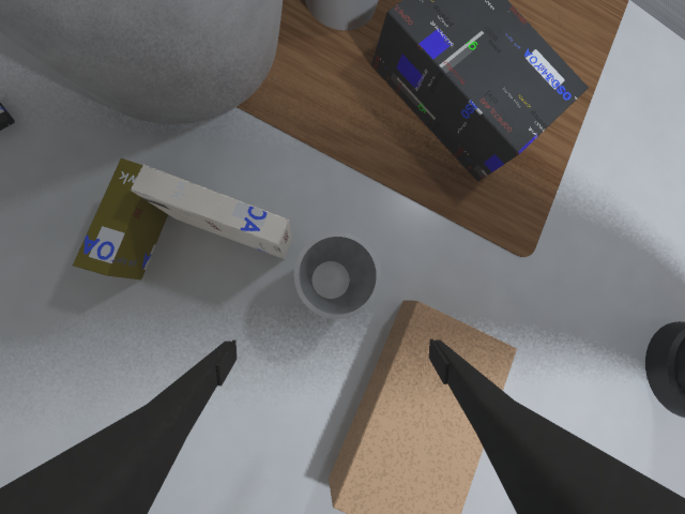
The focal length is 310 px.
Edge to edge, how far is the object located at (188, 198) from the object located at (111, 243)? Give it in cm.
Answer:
around 0.7 centimetres
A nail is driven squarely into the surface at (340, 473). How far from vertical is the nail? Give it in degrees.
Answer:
around 89 degrees
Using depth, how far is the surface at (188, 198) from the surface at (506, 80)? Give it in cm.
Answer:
around 25.4 centimetres
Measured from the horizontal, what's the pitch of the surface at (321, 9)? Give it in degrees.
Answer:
around 86 degrees
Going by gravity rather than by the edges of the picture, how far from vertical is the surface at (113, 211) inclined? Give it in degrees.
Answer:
around 90 degrees
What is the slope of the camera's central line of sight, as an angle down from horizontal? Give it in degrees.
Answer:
around 79 degrees
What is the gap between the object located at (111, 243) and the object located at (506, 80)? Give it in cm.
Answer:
around 21.2 centimetres
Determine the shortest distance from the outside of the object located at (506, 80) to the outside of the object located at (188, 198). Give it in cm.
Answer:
around 16.8 centimetres
